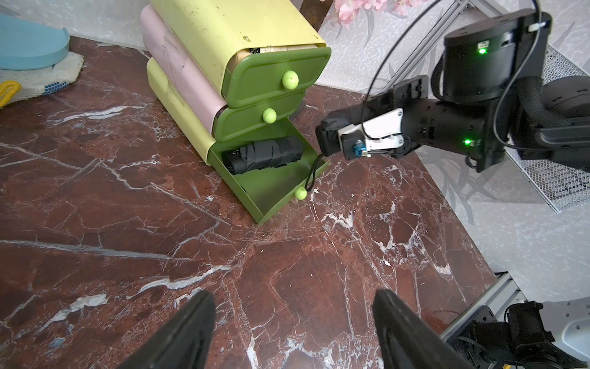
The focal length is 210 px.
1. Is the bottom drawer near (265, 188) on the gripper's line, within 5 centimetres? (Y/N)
N
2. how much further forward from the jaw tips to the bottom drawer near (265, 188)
30 centimetres or so.
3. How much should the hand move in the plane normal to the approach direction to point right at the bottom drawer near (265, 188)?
It's 6 centimetres left and 11 centimetres down in the gripper's frame.
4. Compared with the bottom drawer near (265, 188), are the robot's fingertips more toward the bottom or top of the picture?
The robot's fingertips are closer to the bottom edge than the bottom drawer near (265, 188).
